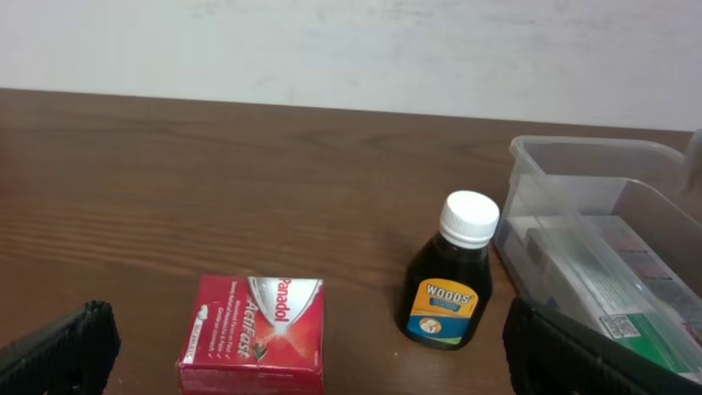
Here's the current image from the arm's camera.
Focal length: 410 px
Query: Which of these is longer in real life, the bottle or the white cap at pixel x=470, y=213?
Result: bottle
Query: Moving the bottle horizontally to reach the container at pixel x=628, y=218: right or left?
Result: right
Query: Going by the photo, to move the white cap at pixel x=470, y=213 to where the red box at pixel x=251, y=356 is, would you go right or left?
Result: left
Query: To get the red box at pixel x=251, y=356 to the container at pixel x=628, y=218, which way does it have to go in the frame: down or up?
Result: up
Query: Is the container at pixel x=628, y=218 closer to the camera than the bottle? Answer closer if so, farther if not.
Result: farther
